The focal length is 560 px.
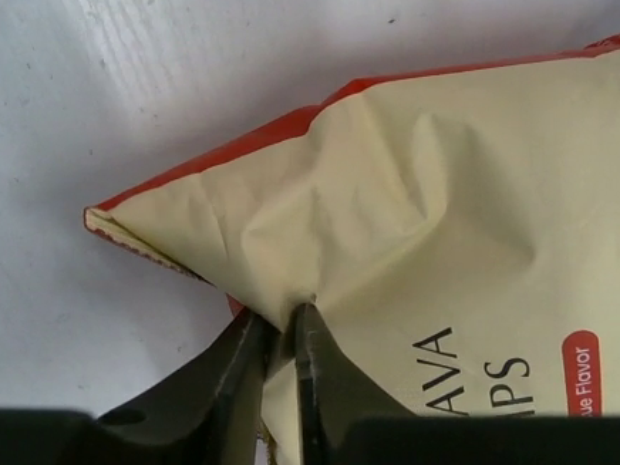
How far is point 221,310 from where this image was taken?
0.582ft

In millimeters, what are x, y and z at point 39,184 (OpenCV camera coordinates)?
(-64, -11, 131)

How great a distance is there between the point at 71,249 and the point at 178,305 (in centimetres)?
3.8

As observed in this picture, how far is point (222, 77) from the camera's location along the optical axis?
0.141 meters

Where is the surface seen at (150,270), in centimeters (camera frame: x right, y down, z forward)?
(-4.5, 1.1, 15.7)

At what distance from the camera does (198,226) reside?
0.406ft

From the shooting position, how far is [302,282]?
135 mm

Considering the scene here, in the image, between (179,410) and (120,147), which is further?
(120,147)

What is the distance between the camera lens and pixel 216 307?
17.6 centimetres

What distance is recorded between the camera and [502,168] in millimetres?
134

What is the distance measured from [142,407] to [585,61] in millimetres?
130

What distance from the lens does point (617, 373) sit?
0.144m

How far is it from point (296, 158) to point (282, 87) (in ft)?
0.100

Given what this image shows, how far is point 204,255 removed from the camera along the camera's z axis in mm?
126

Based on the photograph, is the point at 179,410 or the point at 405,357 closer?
the point at 179,410

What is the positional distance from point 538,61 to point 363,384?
0.099 metres

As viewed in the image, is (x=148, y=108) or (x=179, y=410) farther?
(x=148, y=108)

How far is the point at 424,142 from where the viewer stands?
5.26 inches

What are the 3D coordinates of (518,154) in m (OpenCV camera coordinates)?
(0.050, -0.019, 0.134)

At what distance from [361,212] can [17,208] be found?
82 mm
